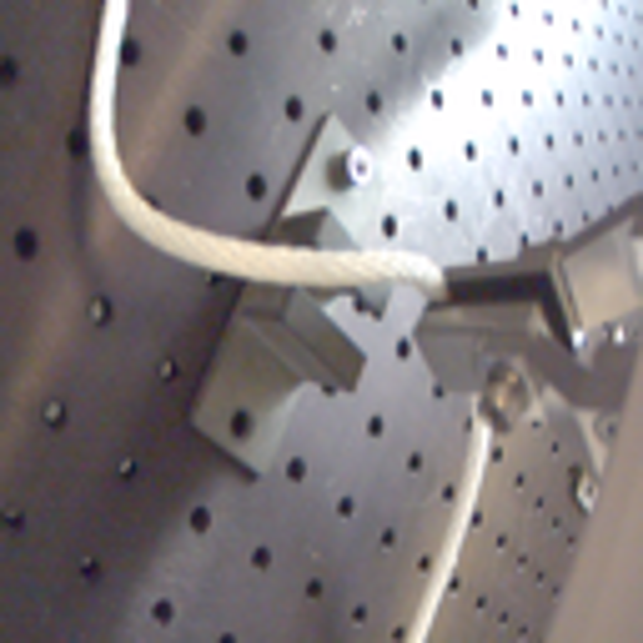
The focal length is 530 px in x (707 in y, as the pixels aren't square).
Input: I need to know which is nearer the camera, the spot at (303,42) or the spot at (32,379).
Output: spot at (32,379)
Input: Any grey fixture in view?
Output: yep
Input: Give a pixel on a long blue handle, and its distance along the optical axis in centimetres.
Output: no long blue handle in this image
Input: Distance of the spot at (77,253) from the lens (centimetres)? Digits only.
Output: 13
